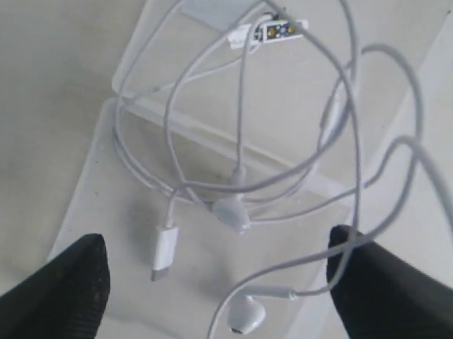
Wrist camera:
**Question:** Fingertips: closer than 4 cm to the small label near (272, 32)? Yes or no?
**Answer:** no

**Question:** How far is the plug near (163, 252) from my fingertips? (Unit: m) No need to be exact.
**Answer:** 0.05 m

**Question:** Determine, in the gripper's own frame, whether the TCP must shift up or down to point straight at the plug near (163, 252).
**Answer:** down

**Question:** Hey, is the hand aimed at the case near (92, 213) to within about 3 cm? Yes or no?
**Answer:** no

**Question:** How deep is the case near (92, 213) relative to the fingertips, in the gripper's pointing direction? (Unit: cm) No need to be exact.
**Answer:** 4 cm

